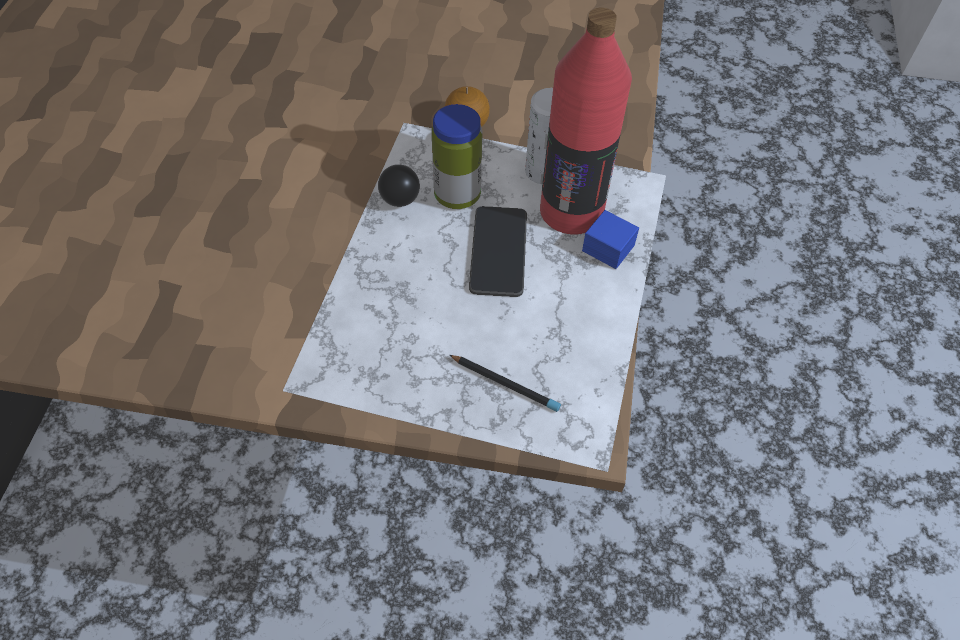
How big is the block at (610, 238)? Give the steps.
Actual span ~ 5.9 cm
Edges: (599, 259), (621, 218)
Apparent span = sqrt((621 - 599)**2 + (259 - 218)**2) = 47 px
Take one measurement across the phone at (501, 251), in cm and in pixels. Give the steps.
Actual span ~ 6.8 cm
Edges: (472, 249), (524, 253)
Apparent span = sqrt((524 - 472)**2 + (253 - 249)**2) = 52 px
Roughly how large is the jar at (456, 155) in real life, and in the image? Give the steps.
Actual span ~ 14.1 cm
Edges: (456, 104), (456, 208)
Apparent span = 208 - 104 = 104 px
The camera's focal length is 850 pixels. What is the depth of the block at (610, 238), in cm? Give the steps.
Distance from the camera = focal length * actual span / apparent span = 850 * 5.9 / 47 = 106.7 cm
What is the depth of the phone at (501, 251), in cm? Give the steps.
Distance from the camera = focal length * actual span / apparent span = 850 * 6.8 / 52 = 111.2 cm
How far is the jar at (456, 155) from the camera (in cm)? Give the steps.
Distance from the camera = focal length * actual span / apparent span = 850 * 14.1 / 104 = 115.2 cm
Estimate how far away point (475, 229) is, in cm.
113.5
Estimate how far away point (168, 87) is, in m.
1.29
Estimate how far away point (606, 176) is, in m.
1.07
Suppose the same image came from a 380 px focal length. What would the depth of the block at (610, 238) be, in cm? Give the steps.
Distance from the camera = focal length * actual span / apparent span = 380 * 5.9 / 47 = 47.7 cm
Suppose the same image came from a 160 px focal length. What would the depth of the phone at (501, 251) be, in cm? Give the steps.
Distance from the camera = focal length * actual span / apparent span = 160 * 6.8 / 52 = 20.9 cm
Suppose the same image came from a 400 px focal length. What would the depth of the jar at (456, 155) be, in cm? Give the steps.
Distance from the camera = focal length * actual span / apparent span = 400 * 14.1 / 104 = 54.2 cm
